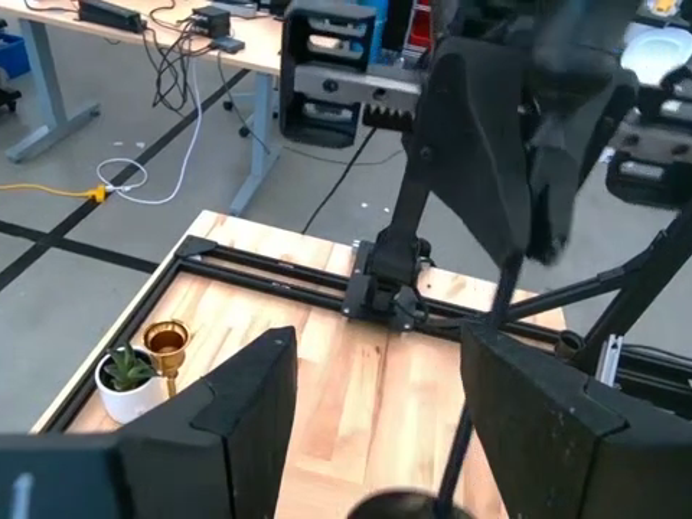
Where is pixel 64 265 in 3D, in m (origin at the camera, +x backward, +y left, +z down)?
(-1.927, 1.182, 0.028)

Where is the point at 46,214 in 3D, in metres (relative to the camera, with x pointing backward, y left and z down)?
(-2.159, 1.407, -0.213)

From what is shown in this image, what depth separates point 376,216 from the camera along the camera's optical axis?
2629 mm

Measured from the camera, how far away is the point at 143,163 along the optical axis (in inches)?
103.21

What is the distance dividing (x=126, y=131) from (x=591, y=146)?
312.3 cm

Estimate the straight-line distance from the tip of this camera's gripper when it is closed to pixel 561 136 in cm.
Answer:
9.5

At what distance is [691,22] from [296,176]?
126.99 inches

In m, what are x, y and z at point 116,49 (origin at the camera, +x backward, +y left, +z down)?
(-3.771, 1.880, -1.713)

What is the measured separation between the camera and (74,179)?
2391mm

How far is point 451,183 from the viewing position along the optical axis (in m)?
0.18

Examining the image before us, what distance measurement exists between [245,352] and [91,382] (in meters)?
0.66

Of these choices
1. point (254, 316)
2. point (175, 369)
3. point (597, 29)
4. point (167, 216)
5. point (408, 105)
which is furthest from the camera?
point (167, 216)

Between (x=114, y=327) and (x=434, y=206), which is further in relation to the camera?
(x=434, y=206)

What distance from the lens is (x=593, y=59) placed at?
0.16m

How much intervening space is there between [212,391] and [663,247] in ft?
2.37

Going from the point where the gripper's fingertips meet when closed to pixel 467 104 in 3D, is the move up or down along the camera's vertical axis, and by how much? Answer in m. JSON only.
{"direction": "up", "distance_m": 0.073}

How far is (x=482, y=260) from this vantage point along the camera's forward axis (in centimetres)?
248.7

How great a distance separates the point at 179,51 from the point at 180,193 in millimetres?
807

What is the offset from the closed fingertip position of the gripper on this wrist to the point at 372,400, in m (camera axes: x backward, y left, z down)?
(-0.593, -0.031, 0.192)

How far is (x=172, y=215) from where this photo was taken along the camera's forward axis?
7.606 feet

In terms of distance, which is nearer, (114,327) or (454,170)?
(454,170)

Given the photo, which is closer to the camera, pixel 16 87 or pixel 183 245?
pixel 183 245

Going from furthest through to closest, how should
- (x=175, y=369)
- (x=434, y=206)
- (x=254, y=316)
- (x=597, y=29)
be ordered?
1. (x=434, y=206)
2. (x=254, y=316)
3. (x=175, y=369)
4. (x=597, y=29)

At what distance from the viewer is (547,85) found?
0.523 ft

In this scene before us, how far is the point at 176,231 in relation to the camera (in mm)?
2229

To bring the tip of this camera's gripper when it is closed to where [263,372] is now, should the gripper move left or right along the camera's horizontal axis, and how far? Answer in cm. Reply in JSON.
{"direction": "left", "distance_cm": 2.2}

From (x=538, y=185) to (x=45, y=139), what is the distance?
3.03 metres
